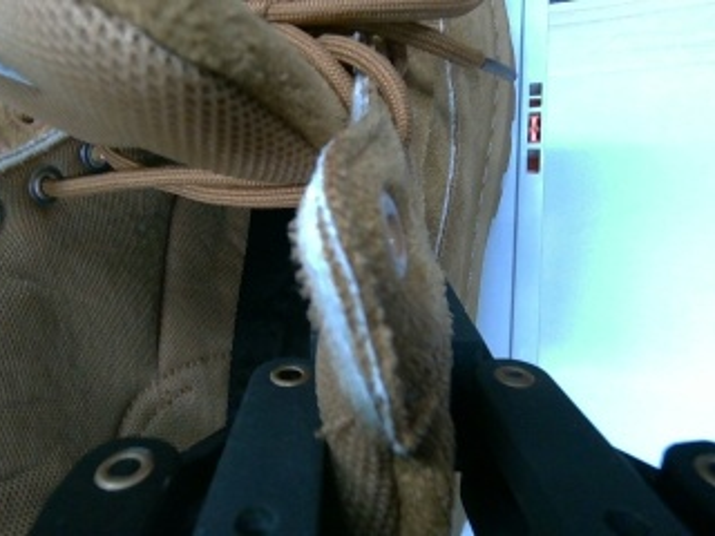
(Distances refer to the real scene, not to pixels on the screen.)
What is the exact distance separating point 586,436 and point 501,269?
0.961 ft

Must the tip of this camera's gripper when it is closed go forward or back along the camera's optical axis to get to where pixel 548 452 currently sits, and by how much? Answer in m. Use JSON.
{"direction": "back", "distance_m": 0.052}

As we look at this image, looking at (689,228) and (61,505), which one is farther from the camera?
(689,228)

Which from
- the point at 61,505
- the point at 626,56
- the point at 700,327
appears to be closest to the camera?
the point at 61,505

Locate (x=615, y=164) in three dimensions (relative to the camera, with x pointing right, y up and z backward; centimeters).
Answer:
(17.5, 7.1, -33.8)

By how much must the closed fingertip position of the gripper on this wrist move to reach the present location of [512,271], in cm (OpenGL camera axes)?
(10.5, 0.4, -23.3)

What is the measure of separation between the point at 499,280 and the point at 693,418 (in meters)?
0.14

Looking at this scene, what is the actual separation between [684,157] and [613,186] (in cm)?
4.5

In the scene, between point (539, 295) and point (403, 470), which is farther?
point (539, 295)

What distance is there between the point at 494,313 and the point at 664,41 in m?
0.22

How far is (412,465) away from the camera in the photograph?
0.06m

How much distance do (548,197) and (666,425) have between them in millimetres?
164

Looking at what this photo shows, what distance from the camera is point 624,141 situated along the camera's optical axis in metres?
0.34

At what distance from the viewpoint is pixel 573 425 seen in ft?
0.22

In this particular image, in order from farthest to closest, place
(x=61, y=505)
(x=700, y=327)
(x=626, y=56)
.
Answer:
(x=626, y=56) > (x=700, y=327) > (x=61, y=505)

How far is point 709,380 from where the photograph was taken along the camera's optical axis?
31.0cm

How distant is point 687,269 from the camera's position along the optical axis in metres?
0.32

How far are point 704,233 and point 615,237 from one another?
0.05m

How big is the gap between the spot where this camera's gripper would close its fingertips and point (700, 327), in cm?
29.4

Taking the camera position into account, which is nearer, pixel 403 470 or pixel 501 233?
pixel 403 470

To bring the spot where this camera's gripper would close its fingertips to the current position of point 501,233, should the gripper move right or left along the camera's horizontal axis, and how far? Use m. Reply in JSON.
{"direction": "right", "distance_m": 0.098}

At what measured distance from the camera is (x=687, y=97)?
330mm

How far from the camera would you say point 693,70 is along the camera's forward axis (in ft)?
1.09

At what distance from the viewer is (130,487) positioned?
5.6cm

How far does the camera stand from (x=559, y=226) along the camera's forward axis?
34.4cm

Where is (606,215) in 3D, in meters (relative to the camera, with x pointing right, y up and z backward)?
(0.168, 0.036, -0.336)

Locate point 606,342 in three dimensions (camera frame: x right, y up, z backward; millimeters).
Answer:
(164, -49, -328)
